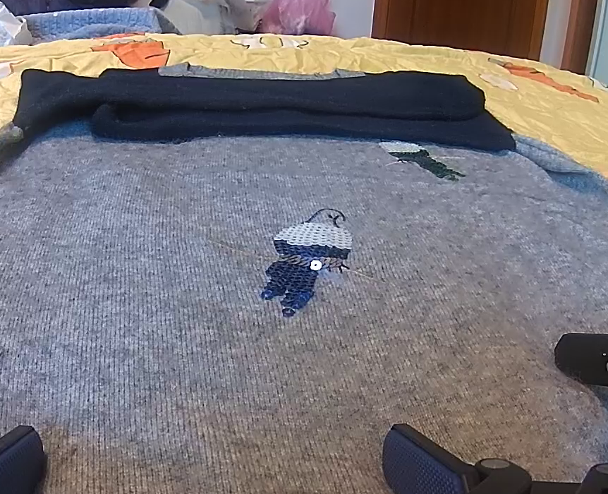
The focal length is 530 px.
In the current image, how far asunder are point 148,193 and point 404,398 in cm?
15.9

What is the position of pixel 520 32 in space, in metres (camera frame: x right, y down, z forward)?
(1.141, -1.111, 2.404)

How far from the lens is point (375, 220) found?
26.1cm

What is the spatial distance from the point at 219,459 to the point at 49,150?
24.5 cm

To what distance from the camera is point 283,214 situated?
0.850ft

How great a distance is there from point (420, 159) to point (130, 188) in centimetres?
19.2

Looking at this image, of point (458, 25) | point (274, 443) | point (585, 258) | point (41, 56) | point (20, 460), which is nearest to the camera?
point (20, 460)

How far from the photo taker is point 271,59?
56.8 cm

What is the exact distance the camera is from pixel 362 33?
2377 mm

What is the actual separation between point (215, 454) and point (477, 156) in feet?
1.009

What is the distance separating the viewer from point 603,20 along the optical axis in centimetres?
125.3

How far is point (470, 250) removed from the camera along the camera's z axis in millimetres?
251

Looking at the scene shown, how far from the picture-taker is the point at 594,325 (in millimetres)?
210

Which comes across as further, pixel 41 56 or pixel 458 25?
pixel 458 25

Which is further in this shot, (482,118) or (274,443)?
(482,118)

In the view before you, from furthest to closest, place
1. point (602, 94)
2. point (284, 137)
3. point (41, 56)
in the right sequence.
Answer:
point (602, 94), point (41, 56), point (284, 137)

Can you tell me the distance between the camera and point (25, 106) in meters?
0.353

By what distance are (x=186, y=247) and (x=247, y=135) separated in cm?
14.9

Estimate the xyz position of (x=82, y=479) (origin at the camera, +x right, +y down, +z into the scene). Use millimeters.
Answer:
(-58, 61, 121)

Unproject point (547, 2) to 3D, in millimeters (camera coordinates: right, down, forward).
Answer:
(1299, -1274, 2319)

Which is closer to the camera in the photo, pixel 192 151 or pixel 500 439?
pixel 500 439

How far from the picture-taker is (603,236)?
0.290 meters

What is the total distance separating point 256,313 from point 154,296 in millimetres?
39
